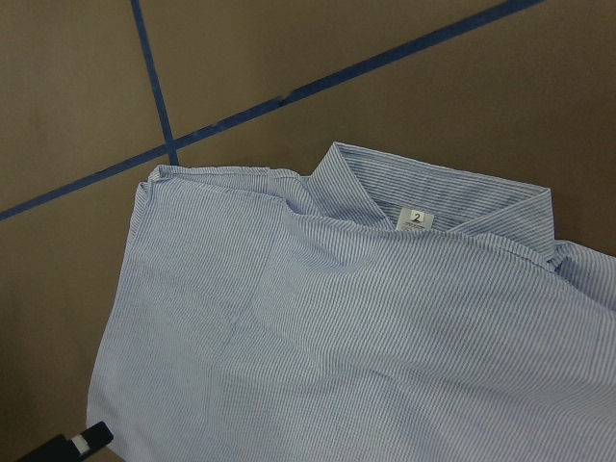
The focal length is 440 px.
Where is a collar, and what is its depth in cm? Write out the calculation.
Position in the image: (356, 178)
Endpoints: (312, 175), (552, 227)
Size in the image = √((552 − 312)² + (227 − 175)²) = 246 px
Physical size ≈ 17.9 cm
Distance = focal length × physical size / size in the image = 440 × 17.9 / 246 = 32.0 cm
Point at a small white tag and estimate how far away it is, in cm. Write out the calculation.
Position in the image: (411, 218)
Endpoints: (399, 218), (430, 225)
Size in the image = √((430 − 399)² + (225 − 218)²) = 32 px
Physical size ≈ 2.4 cm
Distance = focal length × physical size / size in the image = 440 × 2.4 / 32 = 33.0 cm
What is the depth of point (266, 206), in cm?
37.0
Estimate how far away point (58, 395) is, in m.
0.512
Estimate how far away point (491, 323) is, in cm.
29.6
